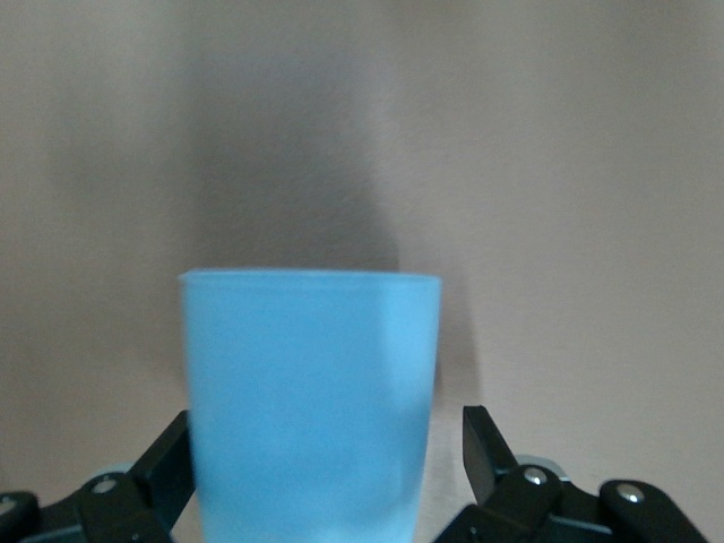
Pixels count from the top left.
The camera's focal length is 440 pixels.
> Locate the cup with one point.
<309, 397>
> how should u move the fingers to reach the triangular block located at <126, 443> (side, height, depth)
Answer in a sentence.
I can't find the triangular block in this picture.
